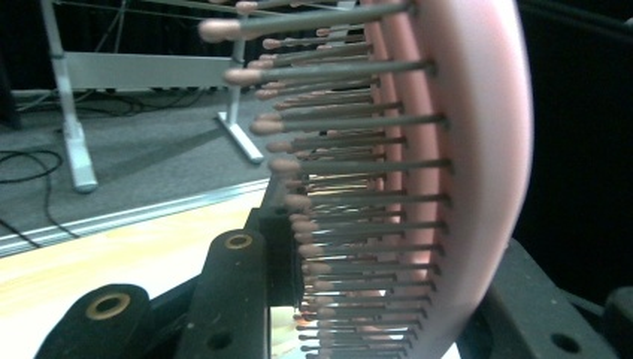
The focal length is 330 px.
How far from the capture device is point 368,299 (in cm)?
7.4

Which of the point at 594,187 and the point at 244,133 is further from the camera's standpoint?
the point at 244,133

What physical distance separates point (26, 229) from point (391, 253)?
1.38 m

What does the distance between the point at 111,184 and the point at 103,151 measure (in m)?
0.24

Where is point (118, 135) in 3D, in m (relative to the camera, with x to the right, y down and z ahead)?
(-0.960, -0.216, 1.562)

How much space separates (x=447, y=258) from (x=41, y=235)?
1360 mm

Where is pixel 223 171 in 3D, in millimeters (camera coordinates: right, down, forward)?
(-444, -41, 1543)

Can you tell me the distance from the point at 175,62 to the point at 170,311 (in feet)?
5.40

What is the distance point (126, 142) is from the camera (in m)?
1.53

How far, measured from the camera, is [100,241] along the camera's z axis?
401mm

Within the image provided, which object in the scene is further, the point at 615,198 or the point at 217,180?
the point at 217,180

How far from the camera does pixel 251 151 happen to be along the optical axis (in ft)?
5.45

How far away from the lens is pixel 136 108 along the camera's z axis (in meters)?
1.79

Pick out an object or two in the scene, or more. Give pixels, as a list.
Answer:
- bristles (351, 195)

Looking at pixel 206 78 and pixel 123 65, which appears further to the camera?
pixel 206 78

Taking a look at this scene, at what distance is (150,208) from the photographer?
1252 mm

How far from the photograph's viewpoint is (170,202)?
1.30 meters

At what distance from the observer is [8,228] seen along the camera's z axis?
1038 mm
